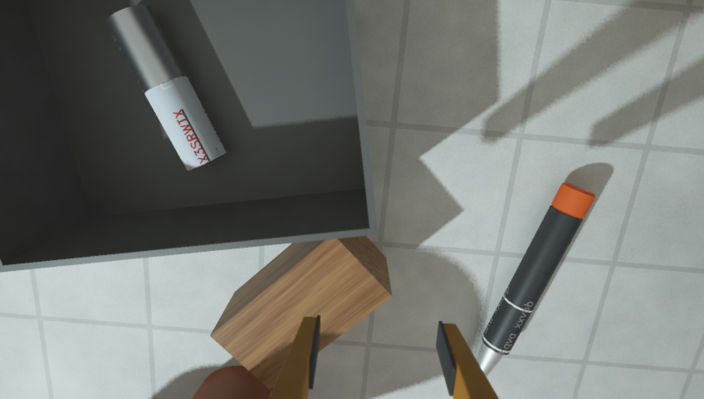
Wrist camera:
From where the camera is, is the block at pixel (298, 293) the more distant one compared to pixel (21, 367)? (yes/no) no
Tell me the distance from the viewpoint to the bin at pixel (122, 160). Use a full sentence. The bin at pixel (122, 160) appears at a camera distance of 193 mm.
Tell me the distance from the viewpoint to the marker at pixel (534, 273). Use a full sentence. From the viewpoint of this photo, the marker at pixel (534, 273) is 194 mm away.
